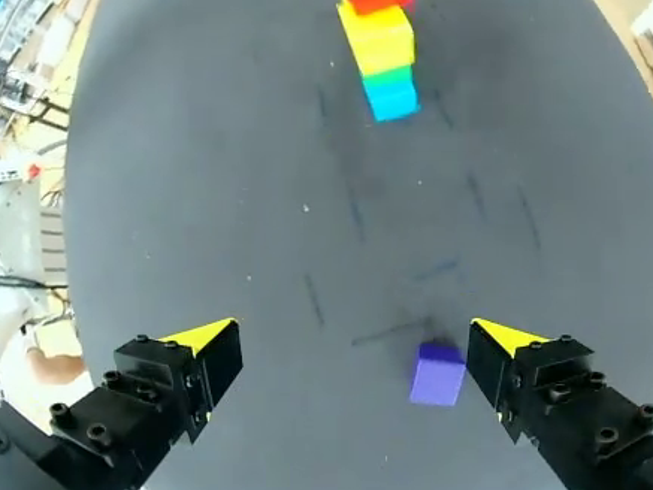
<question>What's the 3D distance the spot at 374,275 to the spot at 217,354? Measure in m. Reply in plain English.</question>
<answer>The 3D distance between the spot at 374,275 and the spot at 217,354 comes to 0.138 m.</answer>
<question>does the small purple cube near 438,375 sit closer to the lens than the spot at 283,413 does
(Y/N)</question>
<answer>Y.</answer>
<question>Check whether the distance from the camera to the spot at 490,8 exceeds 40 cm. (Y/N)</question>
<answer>N.</answer>
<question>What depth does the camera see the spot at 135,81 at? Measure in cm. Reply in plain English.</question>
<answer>The spot at 135,81 sits 28.9 cm from the camera.</answer>
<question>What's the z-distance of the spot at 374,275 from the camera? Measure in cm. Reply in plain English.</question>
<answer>The range from the camera to the spot at 374,275 is 21.3 cm.</answer>
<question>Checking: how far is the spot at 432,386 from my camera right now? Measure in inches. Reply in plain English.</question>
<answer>The distance between the lens and the spot at 432,386 is 6.8 in.</answer>
